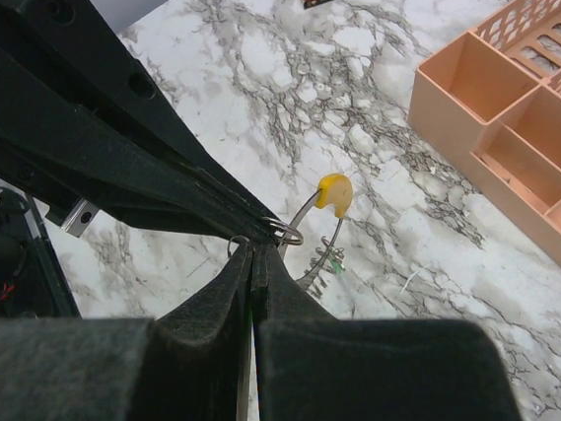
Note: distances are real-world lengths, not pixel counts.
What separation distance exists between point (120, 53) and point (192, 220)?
76 millimetres

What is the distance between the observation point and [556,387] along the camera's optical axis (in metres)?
0.319

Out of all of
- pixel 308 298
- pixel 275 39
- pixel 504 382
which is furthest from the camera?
pixel 275 39

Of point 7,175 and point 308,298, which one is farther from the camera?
point 7,175

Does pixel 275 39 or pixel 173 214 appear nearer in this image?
pixel 173 214

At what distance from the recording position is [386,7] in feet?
1.621

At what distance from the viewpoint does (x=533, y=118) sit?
34.8 centimetres

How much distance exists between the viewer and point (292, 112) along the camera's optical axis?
1.520 feet

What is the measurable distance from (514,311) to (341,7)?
41.4 centimetres

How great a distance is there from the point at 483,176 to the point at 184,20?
456 millimetres

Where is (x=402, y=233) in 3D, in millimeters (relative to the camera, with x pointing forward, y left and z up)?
(388, -121, -22)

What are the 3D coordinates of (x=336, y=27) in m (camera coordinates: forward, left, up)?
(0.498, -0.073, 0.238)

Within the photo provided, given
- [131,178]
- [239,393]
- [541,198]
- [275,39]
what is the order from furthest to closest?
1. [275,39]
2. [541,198]
3. [131,178]
4. [239,393]

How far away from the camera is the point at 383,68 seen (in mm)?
462

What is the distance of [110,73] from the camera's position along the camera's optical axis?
5.03 inches

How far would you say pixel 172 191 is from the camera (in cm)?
14.3

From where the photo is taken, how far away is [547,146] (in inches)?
14.00

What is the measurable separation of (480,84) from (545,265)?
182 mm

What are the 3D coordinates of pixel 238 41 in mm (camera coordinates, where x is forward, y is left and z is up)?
(521, 58, 230)

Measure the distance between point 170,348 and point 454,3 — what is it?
0.564 meters

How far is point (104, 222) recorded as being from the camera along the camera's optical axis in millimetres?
460

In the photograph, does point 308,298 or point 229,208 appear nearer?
point 308,298

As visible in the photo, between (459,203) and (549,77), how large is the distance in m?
0.131
